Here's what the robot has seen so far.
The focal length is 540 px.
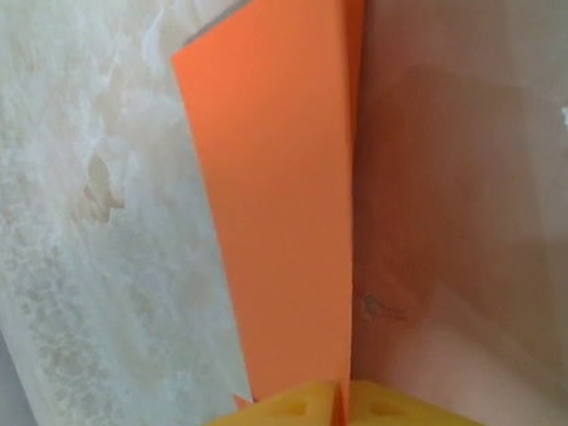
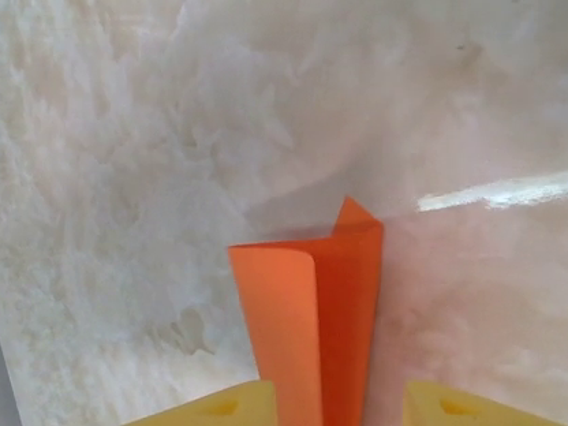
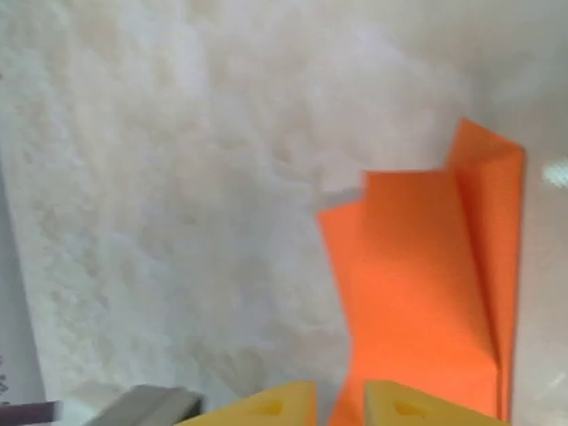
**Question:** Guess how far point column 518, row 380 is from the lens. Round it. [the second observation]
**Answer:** 0.15 meters

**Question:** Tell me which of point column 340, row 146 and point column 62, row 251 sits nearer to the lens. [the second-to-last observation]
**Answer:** point column 340, row 146

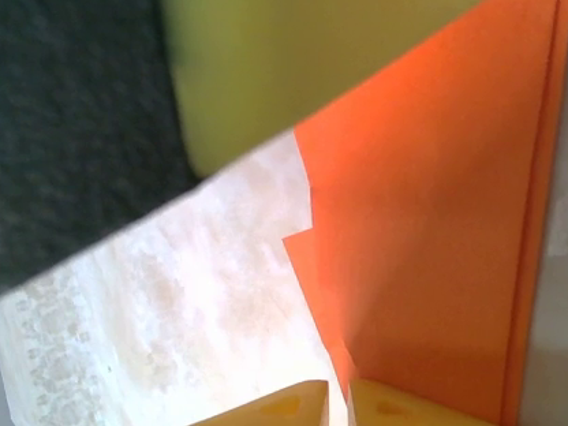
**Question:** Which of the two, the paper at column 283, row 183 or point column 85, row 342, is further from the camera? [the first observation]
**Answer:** point column 85, row 342

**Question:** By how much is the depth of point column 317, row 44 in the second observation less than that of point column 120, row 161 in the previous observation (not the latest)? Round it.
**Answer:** 0.14 meters

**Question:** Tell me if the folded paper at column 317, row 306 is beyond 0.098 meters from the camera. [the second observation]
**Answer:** yes

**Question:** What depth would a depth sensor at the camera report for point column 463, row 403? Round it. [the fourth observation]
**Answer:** 0.08 meters

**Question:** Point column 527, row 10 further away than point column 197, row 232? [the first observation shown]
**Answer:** no

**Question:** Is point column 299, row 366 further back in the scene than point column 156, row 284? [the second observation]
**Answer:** no

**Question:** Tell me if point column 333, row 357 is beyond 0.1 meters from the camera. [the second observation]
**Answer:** yes

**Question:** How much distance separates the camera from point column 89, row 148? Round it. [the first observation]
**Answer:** 0.24 meters

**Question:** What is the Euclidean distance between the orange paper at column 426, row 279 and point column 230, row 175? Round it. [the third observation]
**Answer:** 0.11 meters

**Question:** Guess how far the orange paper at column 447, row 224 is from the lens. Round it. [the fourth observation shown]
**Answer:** 0.07 meters

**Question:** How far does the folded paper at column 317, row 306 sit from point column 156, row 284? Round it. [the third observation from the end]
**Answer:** 0.15 meters

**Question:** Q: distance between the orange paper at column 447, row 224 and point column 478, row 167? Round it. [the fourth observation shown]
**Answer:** 0.01 meters

